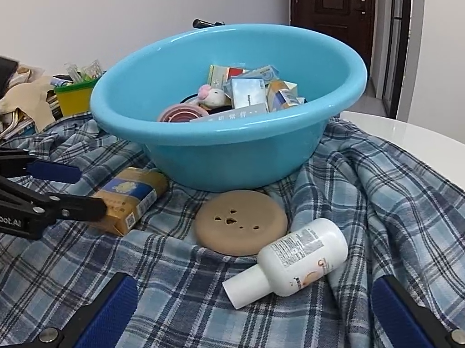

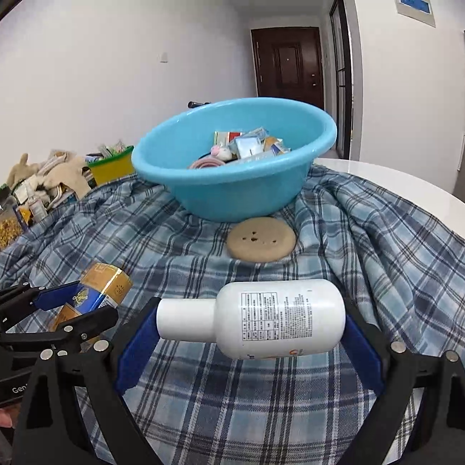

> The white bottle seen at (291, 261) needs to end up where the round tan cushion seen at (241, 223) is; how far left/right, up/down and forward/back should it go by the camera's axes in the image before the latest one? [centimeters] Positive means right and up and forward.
(-3.4, 1.9, 6.3)
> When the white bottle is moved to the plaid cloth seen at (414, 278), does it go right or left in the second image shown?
right
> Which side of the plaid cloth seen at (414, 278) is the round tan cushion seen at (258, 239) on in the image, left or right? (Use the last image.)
left
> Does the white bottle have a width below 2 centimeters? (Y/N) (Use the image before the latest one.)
N.
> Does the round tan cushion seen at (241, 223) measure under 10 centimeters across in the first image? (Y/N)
Y.
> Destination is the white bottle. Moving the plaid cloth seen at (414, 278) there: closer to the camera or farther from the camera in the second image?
closer
